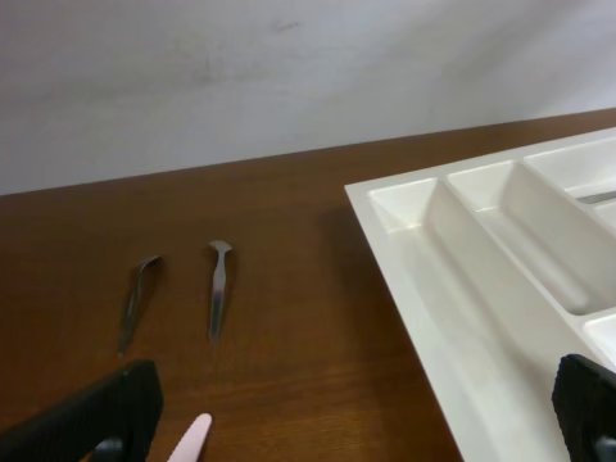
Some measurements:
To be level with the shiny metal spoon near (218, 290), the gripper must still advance 242 mm.
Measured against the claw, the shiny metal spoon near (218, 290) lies left.
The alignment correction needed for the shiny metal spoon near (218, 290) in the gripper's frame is 128 mm to the left and 140 mm down.
